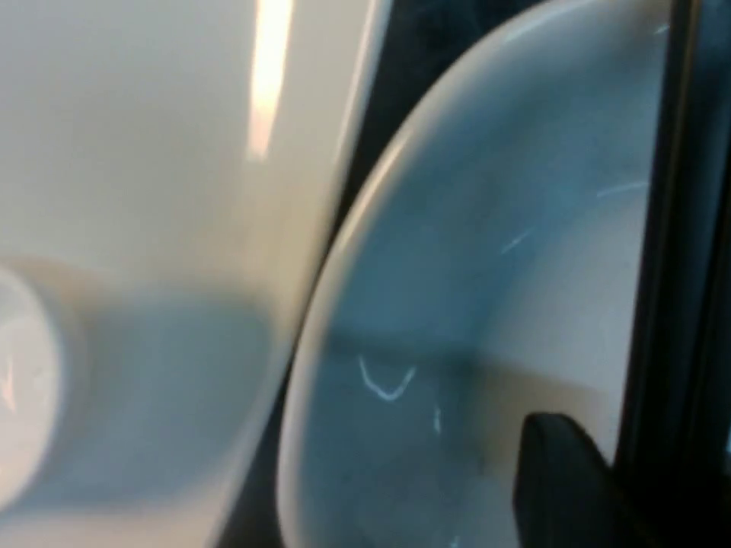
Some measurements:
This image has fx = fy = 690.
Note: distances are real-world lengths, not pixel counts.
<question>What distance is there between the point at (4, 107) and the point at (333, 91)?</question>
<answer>Approximately 63 mm</answer>
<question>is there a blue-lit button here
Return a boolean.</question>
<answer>False</answer>
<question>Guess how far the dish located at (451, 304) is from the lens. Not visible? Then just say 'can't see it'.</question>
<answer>Approximately 120 mm</answer>
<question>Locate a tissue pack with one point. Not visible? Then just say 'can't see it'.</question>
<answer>can't see it</answer>
